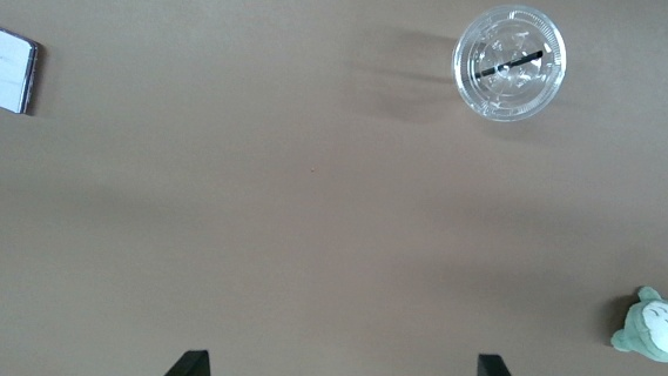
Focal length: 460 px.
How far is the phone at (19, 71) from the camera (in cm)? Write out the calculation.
Real size ≈ 8.7 cm
Edge pixels: (19, 35), (19, 113)
Size in the image = 113 − 35 = 78 px
Depth = focal length × real size ÷ size in the image = 460 × 8.7 ÷ 78 = 51.3 cm
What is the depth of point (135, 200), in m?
0.571
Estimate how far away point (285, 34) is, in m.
0.524
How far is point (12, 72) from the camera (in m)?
0.516
